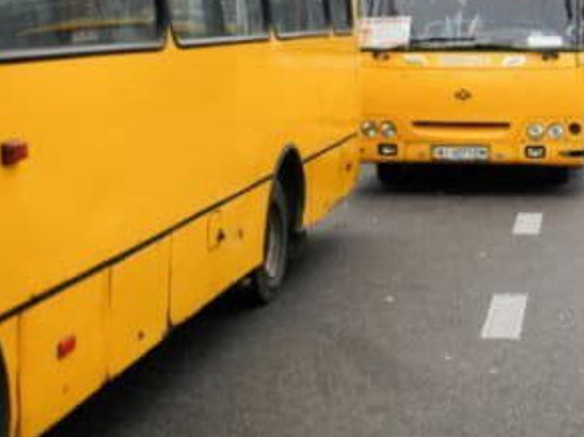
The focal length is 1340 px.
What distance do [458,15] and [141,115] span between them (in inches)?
298

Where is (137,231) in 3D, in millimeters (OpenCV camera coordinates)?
(-622, 50, 5456)

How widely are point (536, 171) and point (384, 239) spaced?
15.5 ft

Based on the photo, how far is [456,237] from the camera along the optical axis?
10.3 metres

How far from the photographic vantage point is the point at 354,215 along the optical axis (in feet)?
37.9

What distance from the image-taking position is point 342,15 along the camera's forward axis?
1011 cm

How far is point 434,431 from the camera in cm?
545

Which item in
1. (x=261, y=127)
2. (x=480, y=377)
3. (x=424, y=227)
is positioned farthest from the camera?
(x=424, y=227)

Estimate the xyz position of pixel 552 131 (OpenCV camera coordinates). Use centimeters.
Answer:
(240, -80, 1217)

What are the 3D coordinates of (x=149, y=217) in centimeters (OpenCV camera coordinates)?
(-59, -1, 562)

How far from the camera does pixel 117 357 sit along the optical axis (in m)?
5.27

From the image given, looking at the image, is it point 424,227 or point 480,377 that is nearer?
point 480,377

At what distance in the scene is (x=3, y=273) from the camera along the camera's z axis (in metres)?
4.22

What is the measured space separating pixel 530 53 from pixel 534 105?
0.50 m

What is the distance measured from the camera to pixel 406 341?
276 inches

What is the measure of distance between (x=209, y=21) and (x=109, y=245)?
6.17 feet

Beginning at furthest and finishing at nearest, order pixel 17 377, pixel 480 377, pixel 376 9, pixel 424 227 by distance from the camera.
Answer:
pixel 376 9
pixel 424 227
pixel 480 377
pixel 17 377

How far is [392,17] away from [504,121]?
153cm

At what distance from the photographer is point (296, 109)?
27.9 feet

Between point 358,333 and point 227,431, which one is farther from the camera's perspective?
point 358,333

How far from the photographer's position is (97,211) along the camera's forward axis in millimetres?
4985

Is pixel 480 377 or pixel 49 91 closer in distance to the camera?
pixel 49 91

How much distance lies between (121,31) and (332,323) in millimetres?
2624
